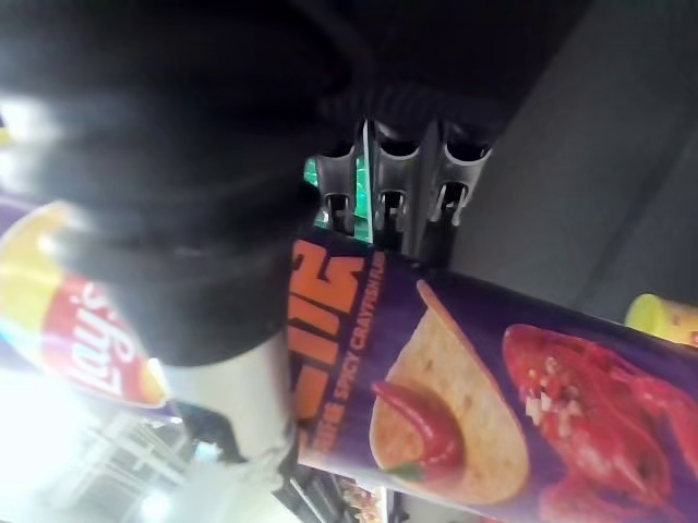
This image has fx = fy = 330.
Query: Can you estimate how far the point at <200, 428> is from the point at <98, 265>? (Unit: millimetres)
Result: About 41 millimetres.
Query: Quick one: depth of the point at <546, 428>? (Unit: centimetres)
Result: The depth is 8.6 centimetres.
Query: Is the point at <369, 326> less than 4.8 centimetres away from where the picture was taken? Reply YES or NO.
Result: NO
